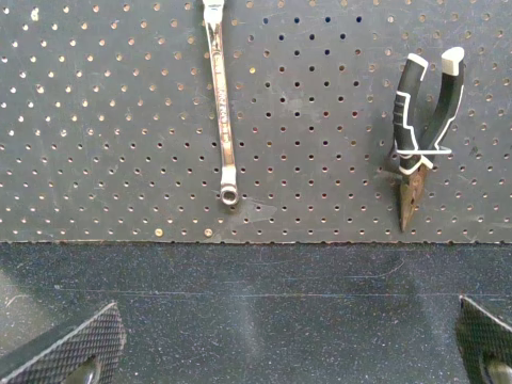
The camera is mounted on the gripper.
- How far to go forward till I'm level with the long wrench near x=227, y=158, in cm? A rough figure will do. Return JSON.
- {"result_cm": 23}
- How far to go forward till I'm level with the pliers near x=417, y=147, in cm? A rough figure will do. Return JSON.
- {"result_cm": 21}
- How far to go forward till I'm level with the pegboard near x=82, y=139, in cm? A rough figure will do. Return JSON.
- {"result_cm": 24}
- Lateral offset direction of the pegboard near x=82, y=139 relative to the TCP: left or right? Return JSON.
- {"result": "left"}
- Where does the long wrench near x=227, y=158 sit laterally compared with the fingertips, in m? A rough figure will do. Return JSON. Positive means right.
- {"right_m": -0.07}
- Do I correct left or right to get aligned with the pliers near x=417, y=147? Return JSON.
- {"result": "right"}
